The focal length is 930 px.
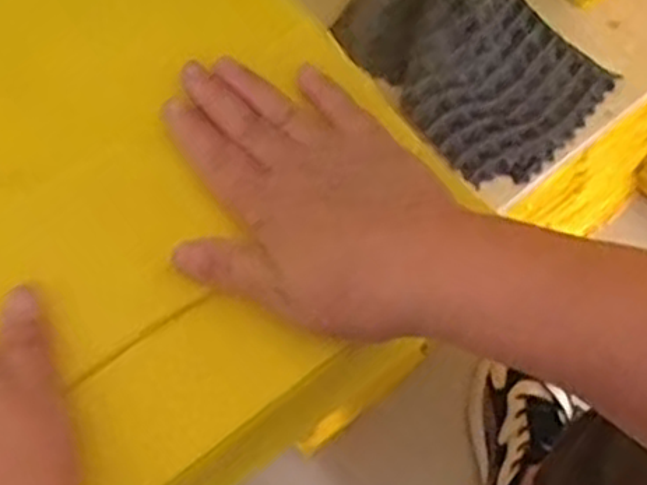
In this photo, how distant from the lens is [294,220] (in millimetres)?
378

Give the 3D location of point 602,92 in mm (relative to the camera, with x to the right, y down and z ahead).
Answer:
(158, -84, 518)

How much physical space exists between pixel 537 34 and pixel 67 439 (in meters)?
0.339

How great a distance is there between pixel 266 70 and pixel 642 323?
21.1 centimetres

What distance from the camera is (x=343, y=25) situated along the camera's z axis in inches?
20.94

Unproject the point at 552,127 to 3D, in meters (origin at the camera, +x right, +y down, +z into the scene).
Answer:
(0.126, -0.063, 0.504)

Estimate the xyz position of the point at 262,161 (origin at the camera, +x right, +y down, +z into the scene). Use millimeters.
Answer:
(-27, -35, 404)

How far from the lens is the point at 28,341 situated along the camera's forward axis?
0.359 metres

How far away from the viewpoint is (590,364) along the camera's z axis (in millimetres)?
327

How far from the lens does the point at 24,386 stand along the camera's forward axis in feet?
1.143

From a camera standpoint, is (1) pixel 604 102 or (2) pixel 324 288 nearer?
(2) pixel 324 288

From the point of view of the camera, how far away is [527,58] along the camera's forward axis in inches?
20.41

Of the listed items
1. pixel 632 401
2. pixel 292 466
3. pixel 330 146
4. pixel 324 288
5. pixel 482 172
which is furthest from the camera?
pixel 292 466

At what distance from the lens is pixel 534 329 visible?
0.335 metres

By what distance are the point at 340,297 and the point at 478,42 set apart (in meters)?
0.217

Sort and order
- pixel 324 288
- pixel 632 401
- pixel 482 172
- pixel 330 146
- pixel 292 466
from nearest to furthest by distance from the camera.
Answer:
pixel 632 401 < pixel 324 288 < pixel 330 146 < pixel 482 172 < pixel 292 466

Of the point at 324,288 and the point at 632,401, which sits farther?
the point at 324,288

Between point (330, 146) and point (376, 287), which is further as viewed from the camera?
point (330, 146)

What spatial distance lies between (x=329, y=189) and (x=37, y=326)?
0.127 m

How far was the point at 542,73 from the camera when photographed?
51.5 centimetres

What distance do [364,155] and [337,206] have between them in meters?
0.032

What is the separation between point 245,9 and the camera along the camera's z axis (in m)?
0.444

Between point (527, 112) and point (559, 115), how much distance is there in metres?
0.021
